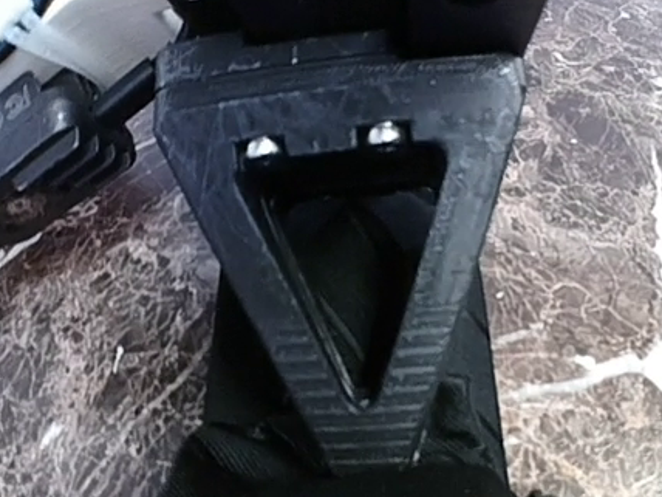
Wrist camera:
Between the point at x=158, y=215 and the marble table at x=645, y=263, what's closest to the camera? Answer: The marble table at x=645, y=263
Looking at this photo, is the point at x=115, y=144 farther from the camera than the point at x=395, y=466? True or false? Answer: True
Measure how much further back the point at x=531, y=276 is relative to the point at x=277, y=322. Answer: 5.1 cm
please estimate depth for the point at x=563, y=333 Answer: 12.8 cm
